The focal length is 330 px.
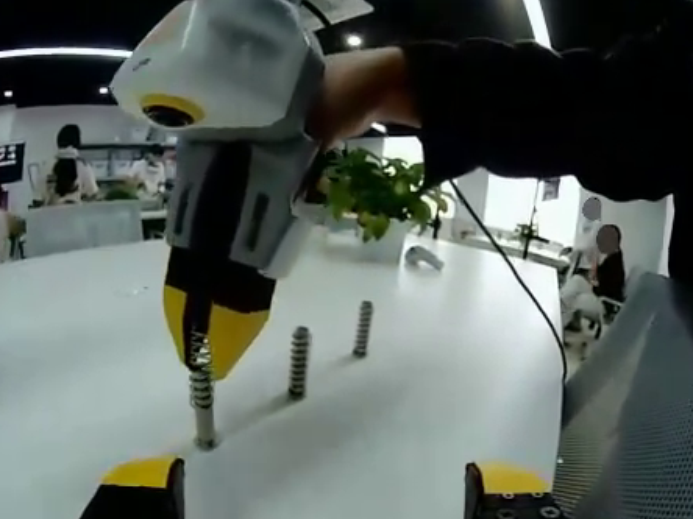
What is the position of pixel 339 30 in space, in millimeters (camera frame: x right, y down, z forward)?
(-51, -2621, 3091)

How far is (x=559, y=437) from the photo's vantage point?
21.0 centimetres

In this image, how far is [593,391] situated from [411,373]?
7.71 inches

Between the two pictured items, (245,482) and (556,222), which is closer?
(245,482)

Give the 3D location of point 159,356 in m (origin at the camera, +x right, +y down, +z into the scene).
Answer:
(-0.185, 0.090, 0.280)

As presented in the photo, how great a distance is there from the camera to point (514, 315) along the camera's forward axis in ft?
1.845

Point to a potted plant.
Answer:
(378,192)

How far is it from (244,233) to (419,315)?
0.395m

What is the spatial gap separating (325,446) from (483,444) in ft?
0.390

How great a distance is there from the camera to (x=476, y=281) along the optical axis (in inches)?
33.33

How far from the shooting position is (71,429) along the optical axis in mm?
149

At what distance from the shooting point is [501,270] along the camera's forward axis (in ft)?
3.645

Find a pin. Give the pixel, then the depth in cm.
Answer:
[205, 429], 17.1 cm

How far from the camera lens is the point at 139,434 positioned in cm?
17.0

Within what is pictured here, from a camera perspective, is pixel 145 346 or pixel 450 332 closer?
pixel 145 346

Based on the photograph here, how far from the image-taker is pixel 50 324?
297 millimetres

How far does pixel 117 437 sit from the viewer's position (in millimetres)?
159

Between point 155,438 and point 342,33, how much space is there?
400.3cm
